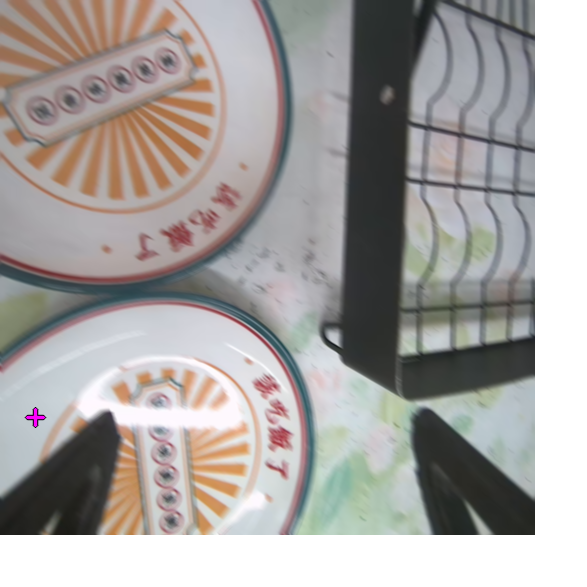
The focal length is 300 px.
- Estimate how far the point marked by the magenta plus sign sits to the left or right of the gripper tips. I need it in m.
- left by 0.124 meters
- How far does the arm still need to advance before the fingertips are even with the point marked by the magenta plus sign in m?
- 0.049 meters
